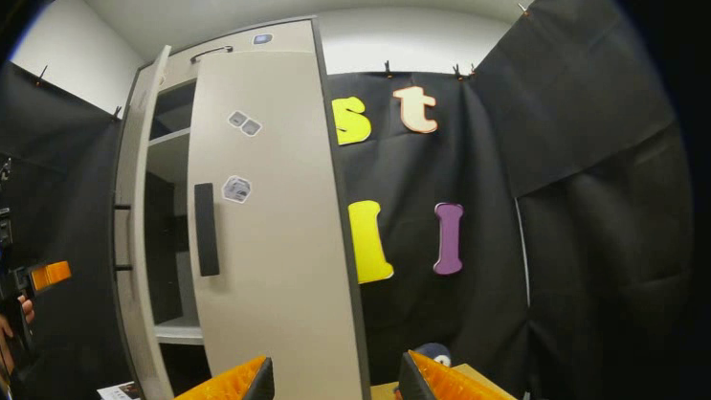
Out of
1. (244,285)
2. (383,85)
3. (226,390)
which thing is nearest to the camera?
(226,390)

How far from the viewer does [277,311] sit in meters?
0.378

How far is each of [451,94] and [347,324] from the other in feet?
4.054

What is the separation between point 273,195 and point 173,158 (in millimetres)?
415

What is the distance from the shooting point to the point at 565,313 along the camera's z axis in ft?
2.587

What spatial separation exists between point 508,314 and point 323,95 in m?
1.130

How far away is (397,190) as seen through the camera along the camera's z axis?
3.487 ft

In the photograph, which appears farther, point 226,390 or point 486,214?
point 486,214

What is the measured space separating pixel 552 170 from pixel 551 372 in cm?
91.8

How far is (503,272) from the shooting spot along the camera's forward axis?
1.038 metres

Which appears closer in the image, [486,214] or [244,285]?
[244,285]

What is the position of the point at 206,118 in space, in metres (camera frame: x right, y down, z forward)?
(-0.245, -0.175, 0.428)

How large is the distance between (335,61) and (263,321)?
51.59 inches

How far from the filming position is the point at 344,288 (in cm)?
41.7

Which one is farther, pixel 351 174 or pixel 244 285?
pixel 351 174

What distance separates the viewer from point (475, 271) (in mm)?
1033

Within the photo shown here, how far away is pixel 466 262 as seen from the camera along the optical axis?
3.403 feet

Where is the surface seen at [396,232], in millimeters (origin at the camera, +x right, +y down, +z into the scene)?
(148, 126, 1031)

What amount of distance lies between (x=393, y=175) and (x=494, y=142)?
1.755ft

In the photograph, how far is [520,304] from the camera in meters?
1.004

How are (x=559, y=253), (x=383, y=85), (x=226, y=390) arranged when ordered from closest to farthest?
(x=226, y=390) < (x=559, y=253) < (x=383, y=85)

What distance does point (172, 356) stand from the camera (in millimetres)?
511

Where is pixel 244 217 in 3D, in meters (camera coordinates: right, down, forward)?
(-0.161, 0.025, 0.404)
